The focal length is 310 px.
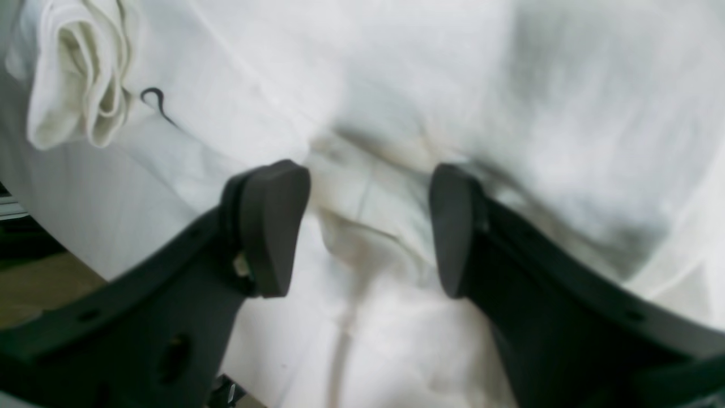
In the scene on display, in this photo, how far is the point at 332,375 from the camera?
16.1cm

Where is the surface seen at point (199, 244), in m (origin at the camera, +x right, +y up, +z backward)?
(-0.039, -0.009, -0.073)

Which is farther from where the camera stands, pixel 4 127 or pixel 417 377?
pixel 4 127

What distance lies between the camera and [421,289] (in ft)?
0.389

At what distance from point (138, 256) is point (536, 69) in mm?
272

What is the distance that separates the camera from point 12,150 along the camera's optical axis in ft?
1.049

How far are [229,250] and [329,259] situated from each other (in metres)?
0.059

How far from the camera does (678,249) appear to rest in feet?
0.275

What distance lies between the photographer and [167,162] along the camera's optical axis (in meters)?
0.178

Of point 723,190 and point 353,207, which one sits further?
point 353,207

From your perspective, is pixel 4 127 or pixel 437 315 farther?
pixel 4 127

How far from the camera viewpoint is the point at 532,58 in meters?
0.101

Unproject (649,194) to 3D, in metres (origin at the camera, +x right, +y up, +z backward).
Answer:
(0.078, 0.003, -0.084)

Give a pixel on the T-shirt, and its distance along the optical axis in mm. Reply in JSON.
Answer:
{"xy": [396, 85], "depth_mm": 112}

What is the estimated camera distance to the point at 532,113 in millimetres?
99

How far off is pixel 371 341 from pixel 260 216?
9.5 centimetres

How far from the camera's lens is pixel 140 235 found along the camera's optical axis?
225mm

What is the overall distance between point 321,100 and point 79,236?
0.940ft
